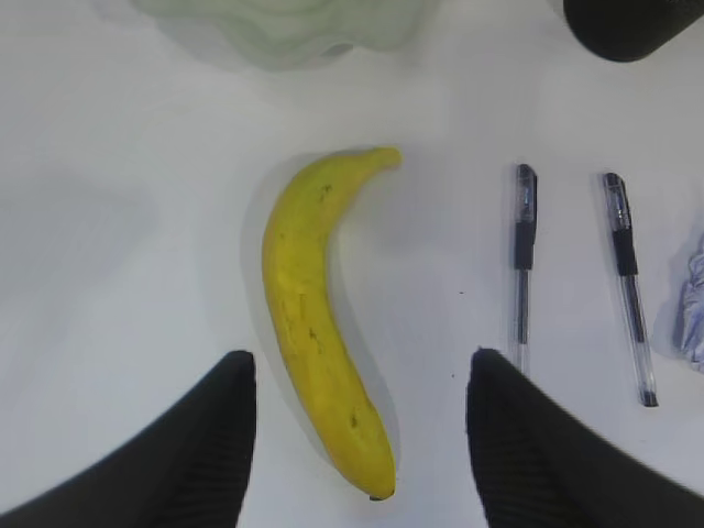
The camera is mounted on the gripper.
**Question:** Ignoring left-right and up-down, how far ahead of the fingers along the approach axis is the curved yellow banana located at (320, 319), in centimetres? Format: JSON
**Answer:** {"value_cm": 14.6}

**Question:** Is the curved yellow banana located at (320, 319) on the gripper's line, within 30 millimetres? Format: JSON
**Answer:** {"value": false}

